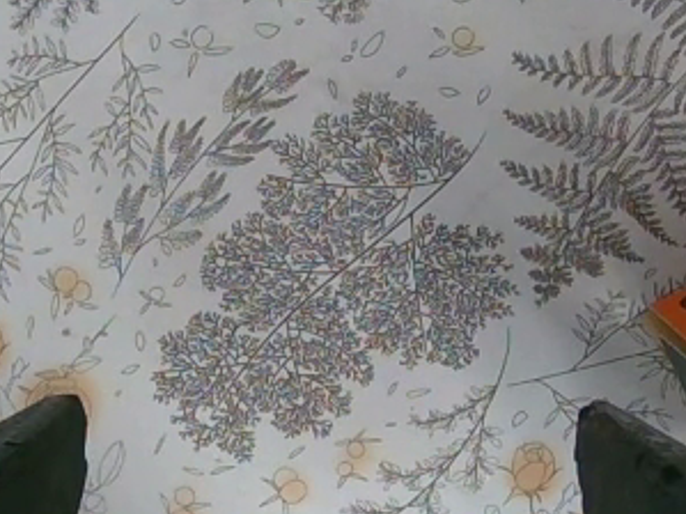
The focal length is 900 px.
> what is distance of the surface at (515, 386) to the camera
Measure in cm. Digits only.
33.4
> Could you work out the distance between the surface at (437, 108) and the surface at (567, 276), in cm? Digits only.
7.7
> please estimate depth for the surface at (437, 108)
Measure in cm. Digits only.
32.6
